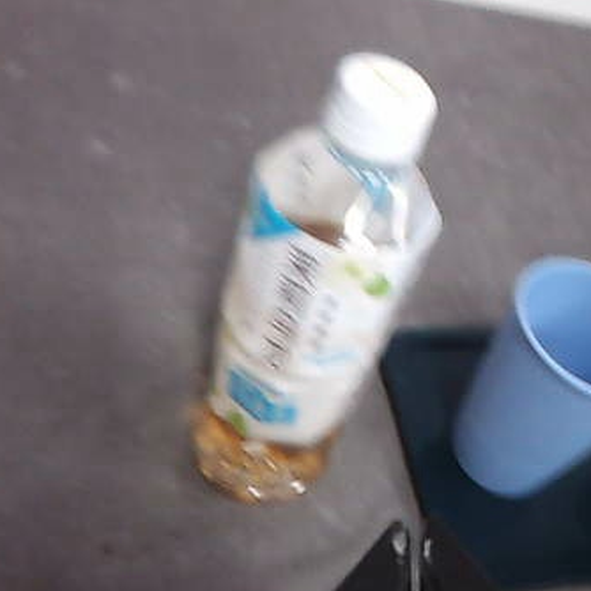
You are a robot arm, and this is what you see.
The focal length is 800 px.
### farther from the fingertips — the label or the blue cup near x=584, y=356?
The blue cup

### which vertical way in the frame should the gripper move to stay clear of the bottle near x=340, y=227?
Down

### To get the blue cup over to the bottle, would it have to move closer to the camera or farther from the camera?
Closer

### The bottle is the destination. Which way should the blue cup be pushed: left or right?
Left

